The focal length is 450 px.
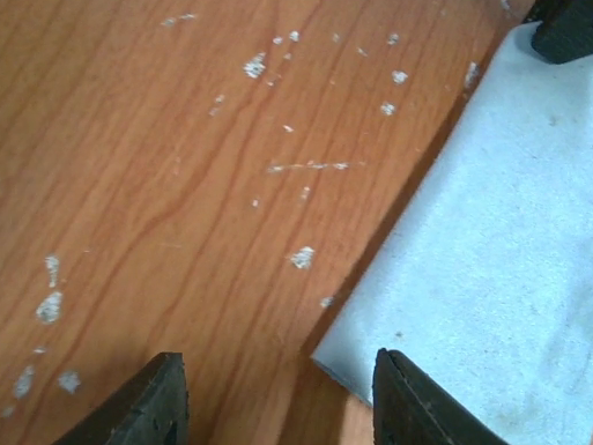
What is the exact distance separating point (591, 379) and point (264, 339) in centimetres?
8.6

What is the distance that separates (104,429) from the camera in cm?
6.1

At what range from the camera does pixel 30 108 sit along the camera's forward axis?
0.359ft

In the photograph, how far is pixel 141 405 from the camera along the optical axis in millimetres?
70

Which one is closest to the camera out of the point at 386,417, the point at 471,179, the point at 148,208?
the point at 386,417

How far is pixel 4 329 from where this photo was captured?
3.72 inches

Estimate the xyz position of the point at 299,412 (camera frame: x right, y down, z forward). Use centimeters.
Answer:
(0.1, 4.3, 10.3)

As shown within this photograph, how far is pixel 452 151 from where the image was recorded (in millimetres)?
131

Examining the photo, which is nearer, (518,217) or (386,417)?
(386,417)

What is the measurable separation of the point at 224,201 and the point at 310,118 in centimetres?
3.5

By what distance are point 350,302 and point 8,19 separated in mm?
117

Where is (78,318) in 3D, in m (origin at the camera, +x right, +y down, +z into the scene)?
(-0.049, 0.021, 0.098)

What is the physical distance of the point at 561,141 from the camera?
0.142 m

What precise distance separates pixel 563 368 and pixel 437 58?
9.5 centimetres

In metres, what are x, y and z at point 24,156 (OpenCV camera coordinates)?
(-0.066, -0.016, 0.106)

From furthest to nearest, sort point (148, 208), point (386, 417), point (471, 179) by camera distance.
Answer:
point (471, 179)
point (148, 208)
point (386, 417)

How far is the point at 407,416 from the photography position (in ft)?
0.244

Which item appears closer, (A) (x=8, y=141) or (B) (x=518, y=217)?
(A) (x=8, y=141)

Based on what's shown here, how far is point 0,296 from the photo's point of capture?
96 millimetres

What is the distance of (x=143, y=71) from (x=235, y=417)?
0.091 meters

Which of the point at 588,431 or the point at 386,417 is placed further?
the point at 588,431

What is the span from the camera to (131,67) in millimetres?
119

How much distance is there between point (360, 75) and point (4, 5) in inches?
3.95
